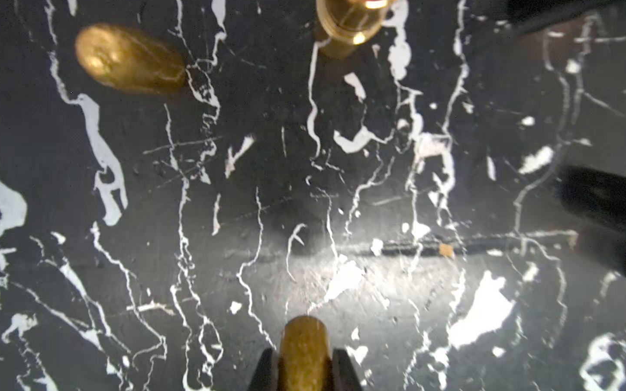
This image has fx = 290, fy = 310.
Q1. how far away is point (40, 144) from the camera in this shot
No need to be exact.
A1. The camera is 12 cm from point (40, 144).

Q2. In this picture, how far from the camera is point (622, 46)? No need to be exact.
A2. Around 12 cm.

Q3. Let me know the depth of point (154, 9). No need to be exact.
A3. Close to 11 cm.

Q4. How far is point (393, 219) from me, looking through this camera? No need to be exact.
A4. Roughly 13 cm from the viewpoint.

Q5. How far from the camera would you say point (385, 209) is? No need to be exact.
A5. Roughly 13 cm.

